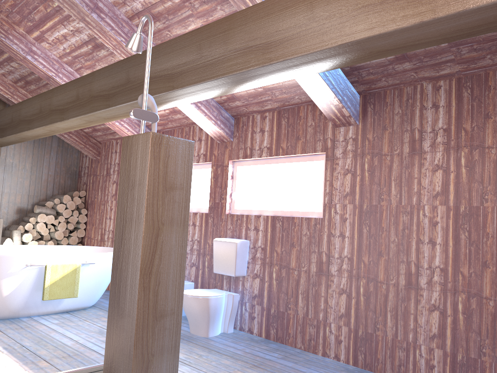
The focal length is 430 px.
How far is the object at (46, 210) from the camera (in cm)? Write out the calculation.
Opposite edges: (33, 208), (56, 212)
Physical size: about 34.8 cm
Size in pixels = sqrt((56 - 33)^2 + (212 - 208)^2) = 23 px
Depth = focal length * physical size / size in pixels = 430 * 34.8 / 23 = 650.6 cm
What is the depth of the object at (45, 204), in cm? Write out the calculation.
Opposite edges: (38, 203), (52, 207)
Physical size: about 23.8 cm
Size in pixels = sqrt((52 - 38)^2 + (207 - 203)^2) = 15 px
Depth = focal length * physical size / size in pixels = 430 * 23.8 / 15 = 682.3 cm
